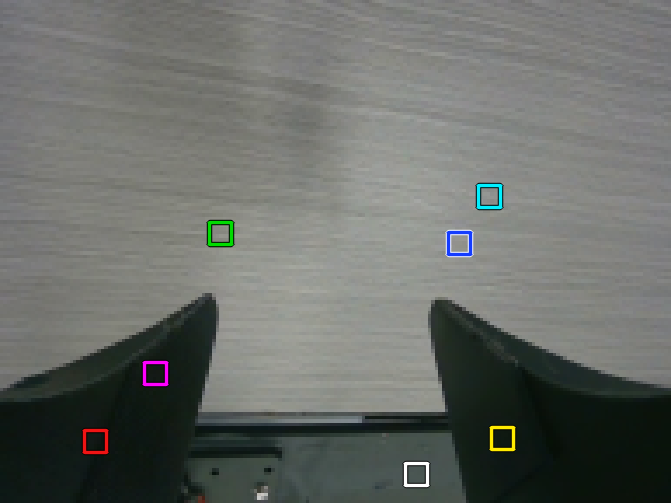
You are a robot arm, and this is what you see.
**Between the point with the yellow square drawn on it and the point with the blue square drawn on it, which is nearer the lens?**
point with the yellow square drawn on it

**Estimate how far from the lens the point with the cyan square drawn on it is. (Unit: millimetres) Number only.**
275

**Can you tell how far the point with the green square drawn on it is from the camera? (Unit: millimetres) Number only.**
248

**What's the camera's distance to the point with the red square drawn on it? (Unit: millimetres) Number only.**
70

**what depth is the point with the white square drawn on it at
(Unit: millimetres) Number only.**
364

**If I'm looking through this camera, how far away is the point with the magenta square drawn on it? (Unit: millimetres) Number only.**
94

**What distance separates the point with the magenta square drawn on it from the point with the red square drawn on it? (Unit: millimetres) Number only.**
25

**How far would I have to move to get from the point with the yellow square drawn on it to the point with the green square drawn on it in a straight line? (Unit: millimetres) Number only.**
199

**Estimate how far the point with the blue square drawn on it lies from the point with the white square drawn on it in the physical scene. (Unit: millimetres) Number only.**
219

